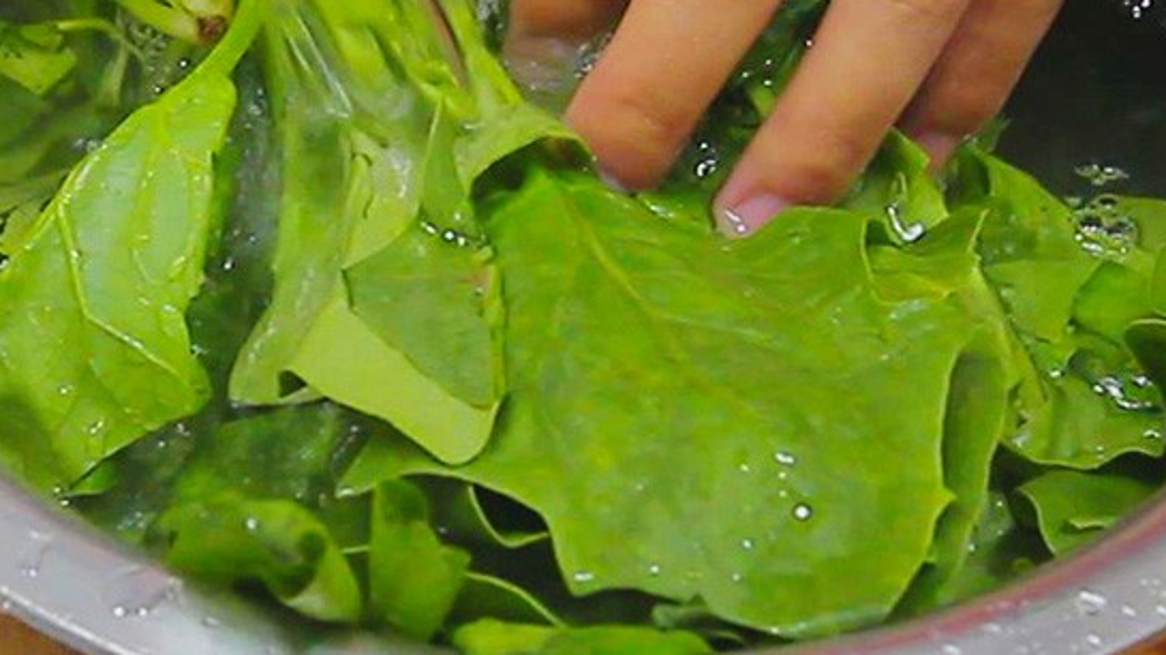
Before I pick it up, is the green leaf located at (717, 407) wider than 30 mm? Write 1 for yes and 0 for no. 1
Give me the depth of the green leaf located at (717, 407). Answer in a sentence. The distance between the lens and the green leaf located at (717, 407) is 54.4 cm.
